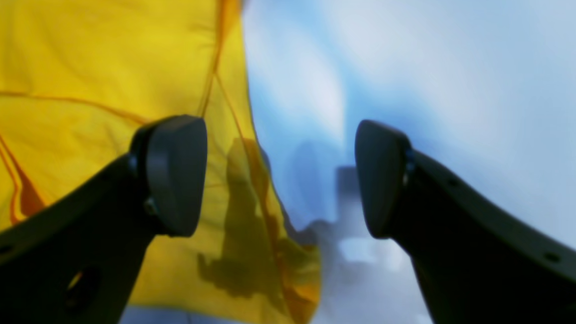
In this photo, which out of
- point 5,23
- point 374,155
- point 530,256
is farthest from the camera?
point 5,23

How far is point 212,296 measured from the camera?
7.24 inches

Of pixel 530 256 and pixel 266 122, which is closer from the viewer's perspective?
pixel 530 256

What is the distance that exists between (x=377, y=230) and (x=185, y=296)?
6.35 inches

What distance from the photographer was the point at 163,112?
0.173 m

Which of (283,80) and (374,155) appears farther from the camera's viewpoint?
(283,80)

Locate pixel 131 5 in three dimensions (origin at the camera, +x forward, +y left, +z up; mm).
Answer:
(166, 98, 98)

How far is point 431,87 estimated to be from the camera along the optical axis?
14.1 centimetres

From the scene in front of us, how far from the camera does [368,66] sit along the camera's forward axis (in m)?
0.145

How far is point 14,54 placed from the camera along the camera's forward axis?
0.188m

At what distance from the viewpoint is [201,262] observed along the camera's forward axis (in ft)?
0.597

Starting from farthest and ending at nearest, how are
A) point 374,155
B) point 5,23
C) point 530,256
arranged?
point 5,23
point 374,155
point 530,256

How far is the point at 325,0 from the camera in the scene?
0.474 ft

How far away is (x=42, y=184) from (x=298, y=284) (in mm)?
204

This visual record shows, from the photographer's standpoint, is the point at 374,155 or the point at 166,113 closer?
the point at 374,155

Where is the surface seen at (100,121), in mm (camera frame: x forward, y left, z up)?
(181, 128, 27)

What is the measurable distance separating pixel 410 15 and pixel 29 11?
0.245 meters

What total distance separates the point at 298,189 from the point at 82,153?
155 millimetres

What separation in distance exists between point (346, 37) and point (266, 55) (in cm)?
4.5

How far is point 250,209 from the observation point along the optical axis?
0.169m

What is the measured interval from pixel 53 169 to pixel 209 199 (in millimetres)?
127

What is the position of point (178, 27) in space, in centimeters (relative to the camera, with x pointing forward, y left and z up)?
(16.2, 6.6, 8.1)

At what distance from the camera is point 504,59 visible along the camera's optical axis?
0.436 feet
